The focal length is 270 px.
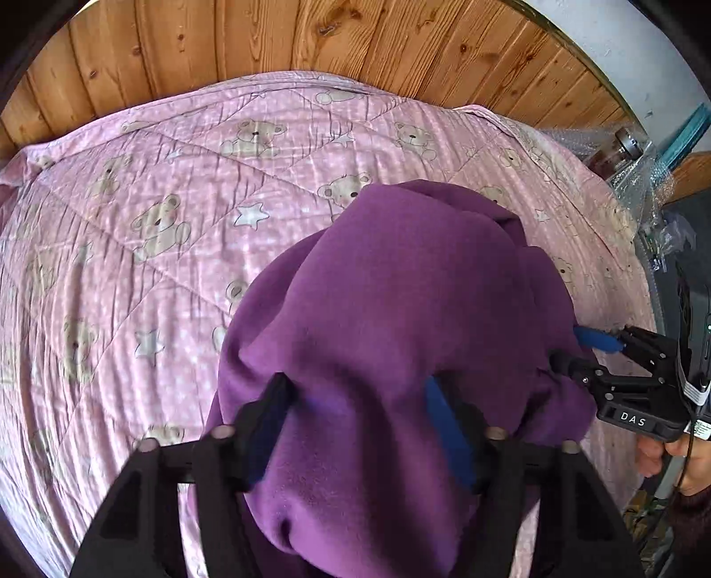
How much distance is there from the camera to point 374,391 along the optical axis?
10.7cm

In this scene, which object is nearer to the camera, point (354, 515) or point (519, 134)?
point (354, 515)

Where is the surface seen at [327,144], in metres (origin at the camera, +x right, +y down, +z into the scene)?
(-0.027, -0.146, 0.215)

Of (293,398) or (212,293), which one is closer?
(293,398)

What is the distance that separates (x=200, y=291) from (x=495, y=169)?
0.33 metres

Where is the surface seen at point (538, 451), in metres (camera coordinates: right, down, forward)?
(0.056, 0.045, 0.061)

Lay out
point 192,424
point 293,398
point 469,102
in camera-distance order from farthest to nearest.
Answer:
point 469,102
point 192,424
point 293,398

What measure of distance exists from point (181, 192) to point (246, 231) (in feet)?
0.24

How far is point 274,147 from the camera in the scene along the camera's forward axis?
20.1cm

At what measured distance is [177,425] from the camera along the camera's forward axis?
0.435ft

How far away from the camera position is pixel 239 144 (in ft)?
0.64

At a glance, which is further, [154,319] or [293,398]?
[154,319]

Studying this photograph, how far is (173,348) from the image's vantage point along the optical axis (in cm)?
14.5

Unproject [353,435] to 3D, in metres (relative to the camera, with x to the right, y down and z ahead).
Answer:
(-0.002, 0.050, 0.096)

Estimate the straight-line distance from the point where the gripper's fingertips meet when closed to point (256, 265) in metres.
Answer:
0.10

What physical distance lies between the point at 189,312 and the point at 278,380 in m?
0.10

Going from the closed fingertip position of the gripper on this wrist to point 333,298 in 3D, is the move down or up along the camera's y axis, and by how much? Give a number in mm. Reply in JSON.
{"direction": "up", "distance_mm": 38}

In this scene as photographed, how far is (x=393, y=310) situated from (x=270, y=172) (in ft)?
0.53

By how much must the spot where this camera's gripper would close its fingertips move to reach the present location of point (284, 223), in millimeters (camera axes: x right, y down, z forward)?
(-52, -94, 55)

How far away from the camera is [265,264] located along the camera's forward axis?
0.17 metres

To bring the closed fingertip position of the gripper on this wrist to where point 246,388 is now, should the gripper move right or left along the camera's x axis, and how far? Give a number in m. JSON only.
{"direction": "left", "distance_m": 0.049}

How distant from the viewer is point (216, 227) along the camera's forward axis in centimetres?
17.3

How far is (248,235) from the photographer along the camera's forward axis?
0.18 metres

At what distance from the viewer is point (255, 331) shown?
0.12 meters

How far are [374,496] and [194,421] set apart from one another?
0.12 m

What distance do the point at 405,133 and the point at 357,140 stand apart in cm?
6.1

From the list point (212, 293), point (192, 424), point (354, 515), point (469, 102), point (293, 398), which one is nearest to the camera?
point (354, 515)
